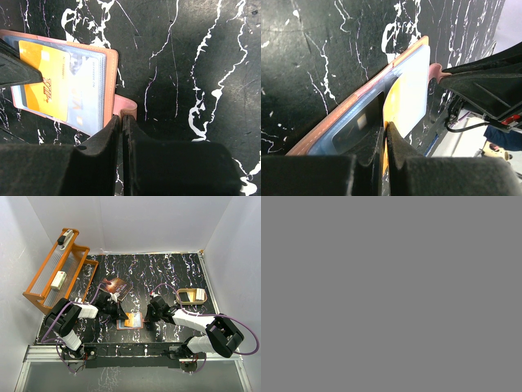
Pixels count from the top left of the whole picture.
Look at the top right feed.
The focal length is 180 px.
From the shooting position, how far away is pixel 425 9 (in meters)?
0.16

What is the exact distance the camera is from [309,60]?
8.5cm

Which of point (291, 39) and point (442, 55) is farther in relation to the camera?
point (442, 55)

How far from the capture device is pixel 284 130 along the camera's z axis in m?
0.09

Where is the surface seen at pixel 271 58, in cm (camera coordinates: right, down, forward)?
(-4.8, -1.6, 7.1)

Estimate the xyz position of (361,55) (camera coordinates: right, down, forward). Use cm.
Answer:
(-1.9, -2.7, 11.4)

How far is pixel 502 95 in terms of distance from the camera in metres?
0.20

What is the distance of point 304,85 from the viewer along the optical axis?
0.288 feet

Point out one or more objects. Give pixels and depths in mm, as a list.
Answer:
- orange-yellow credit card [404,97]: 168 mm
- card holder [335,126]: 106 mm

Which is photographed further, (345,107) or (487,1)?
(487,1)

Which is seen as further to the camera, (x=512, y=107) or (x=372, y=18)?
(x=512, y=107)

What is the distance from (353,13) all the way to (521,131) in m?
0.44

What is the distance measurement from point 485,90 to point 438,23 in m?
0.09

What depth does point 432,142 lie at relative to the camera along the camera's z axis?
390mm

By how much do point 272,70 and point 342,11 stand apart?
4.4 cm

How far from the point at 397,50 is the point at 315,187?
13.0 cm

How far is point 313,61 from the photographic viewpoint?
0.09 metres

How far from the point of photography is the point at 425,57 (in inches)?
6.86
